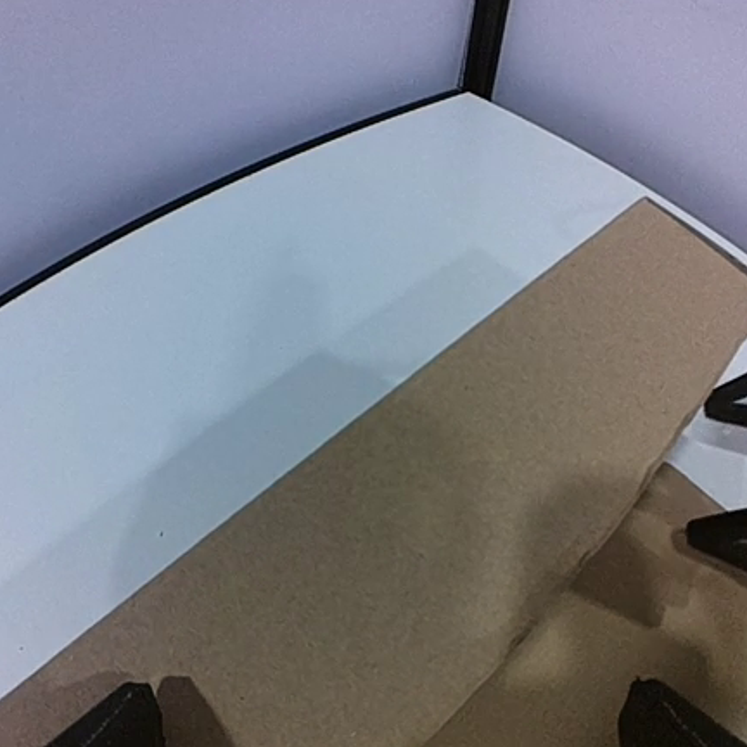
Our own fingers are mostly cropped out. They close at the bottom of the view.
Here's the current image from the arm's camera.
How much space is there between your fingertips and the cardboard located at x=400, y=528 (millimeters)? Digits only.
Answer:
43
